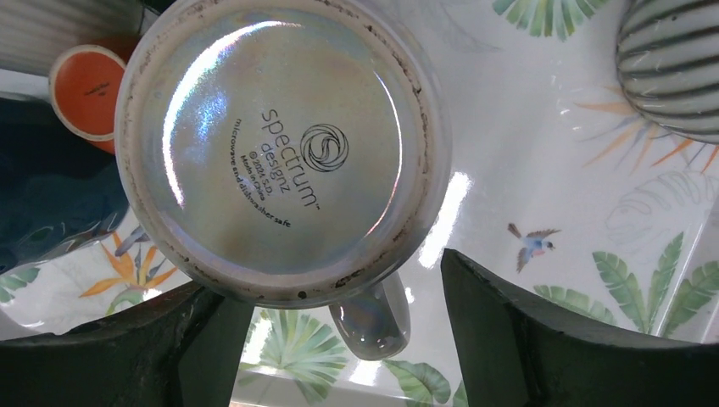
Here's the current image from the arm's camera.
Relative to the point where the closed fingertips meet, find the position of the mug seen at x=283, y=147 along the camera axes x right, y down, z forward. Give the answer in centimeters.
(-1.4, -3.4, -6.0)
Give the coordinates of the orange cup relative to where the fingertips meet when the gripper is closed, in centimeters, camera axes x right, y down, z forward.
(-10.5, -7.6, -0.3)
